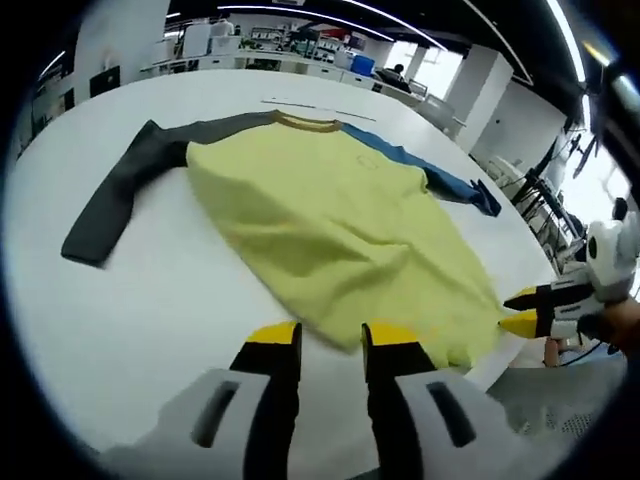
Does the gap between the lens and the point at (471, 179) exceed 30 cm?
yes
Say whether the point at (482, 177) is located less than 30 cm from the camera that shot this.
no
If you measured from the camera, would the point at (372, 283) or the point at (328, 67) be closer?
the point at (372, 283)
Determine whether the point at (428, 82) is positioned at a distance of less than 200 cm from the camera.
no
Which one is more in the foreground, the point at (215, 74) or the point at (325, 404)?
the point at (325, 404)
